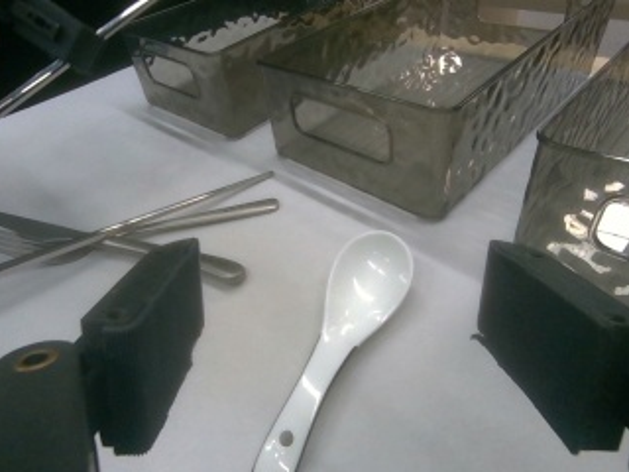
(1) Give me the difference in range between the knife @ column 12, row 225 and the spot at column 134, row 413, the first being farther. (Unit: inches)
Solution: 9.3 in
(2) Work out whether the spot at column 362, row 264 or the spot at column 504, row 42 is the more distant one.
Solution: the spot at column 504, row 42
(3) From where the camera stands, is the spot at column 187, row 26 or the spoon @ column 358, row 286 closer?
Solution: the spoon @ column 358, row 286
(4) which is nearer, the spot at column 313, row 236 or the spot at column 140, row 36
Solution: the spot at column 313, row 236
